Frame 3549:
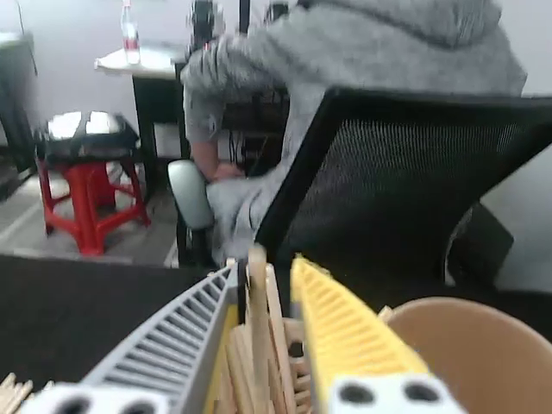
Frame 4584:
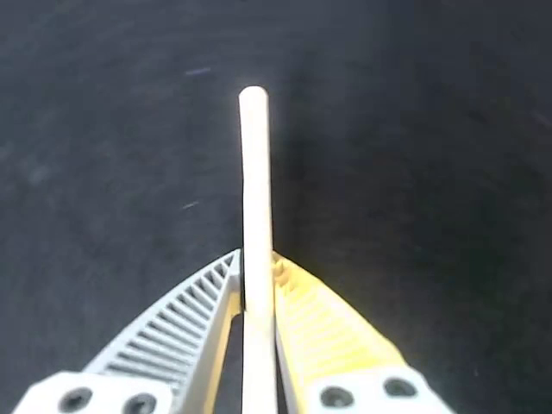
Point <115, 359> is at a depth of 3.3 inches.
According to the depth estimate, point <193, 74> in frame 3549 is 32.9 inches from the camera.
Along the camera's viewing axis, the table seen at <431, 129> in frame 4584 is 4.3 inches out.
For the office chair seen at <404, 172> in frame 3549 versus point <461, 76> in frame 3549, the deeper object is point <461, 76> in frame 3549.
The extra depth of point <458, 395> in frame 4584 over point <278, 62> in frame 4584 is 1.0 inches.
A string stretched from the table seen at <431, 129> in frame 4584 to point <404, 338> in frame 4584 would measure 2.7 inches.
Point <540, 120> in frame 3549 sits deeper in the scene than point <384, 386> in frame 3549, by 15.1 inches.
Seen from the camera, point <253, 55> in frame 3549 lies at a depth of 30.4 inches.
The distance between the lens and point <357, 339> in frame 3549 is 3.6 inches.
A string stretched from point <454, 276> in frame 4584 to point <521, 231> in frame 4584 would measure 0.9 inches.
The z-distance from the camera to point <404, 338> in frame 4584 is 5.1 inches.
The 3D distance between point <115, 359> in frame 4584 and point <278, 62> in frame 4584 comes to 3.3 inches.
